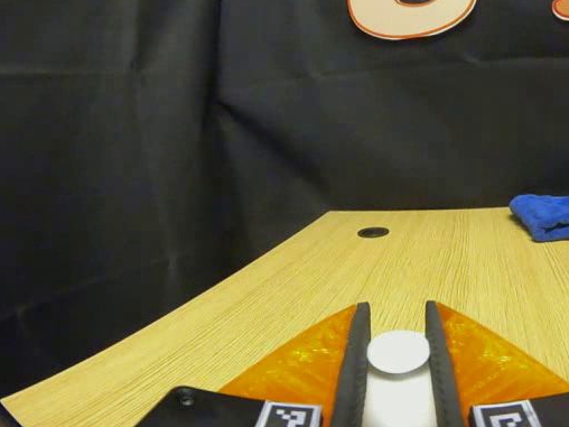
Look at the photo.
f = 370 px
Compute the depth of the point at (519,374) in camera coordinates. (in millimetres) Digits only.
81

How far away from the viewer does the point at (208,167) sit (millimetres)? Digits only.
800

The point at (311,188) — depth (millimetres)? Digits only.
880

